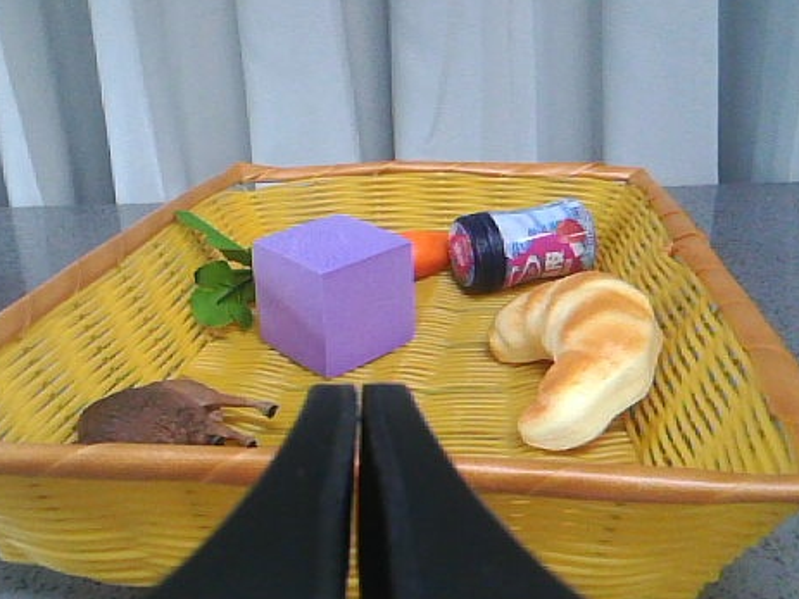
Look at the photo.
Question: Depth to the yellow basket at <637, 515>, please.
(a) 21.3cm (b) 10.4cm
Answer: (a)

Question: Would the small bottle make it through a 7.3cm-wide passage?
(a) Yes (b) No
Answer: (a)

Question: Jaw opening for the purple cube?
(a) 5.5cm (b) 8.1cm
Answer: (b)

